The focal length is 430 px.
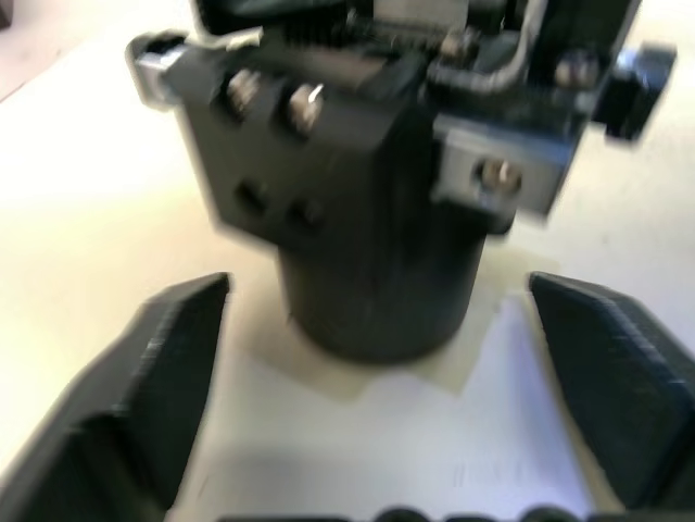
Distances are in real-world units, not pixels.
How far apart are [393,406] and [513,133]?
6.1 centimetres

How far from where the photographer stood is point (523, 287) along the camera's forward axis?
0.110 meters

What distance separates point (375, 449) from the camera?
8.5 centimetres

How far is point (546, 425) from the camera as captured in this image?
0.286 ft

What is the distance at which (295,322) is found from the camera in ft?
0.329

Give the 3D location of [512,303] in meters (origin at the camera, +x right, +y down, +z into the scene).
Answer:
(0.042, 0.011, 0.108)

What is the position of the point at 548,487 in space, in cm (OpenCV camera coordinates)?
(3.8, 4.3, 7.9)

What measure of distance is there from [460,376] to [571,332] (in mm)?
26

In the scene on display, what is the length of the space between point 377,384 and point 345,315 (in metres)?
0.022

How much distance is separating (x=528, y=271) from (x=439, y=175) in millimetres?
61

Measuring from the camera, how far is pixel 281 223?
2.76 inches

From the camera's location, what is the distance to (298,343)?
10.1cm

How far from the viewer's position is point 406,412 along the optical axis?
9.1 centimetres

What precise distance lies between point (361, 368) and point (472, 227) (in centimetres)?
4.2

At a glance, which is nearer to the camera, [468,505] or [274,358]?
[468,505]

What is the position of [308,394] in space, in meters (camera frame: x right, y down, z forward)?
(-0.008, 0.029, 0.093)

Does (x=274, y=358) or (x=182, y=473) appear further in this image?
(x=274, y=358)

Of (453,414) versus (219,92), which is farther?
(453,414)

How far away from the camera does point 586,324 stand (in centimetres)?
7.6

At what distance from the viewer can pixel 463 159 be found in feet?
0.200

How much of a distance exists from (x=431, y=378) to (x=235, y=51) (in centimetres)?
7.5
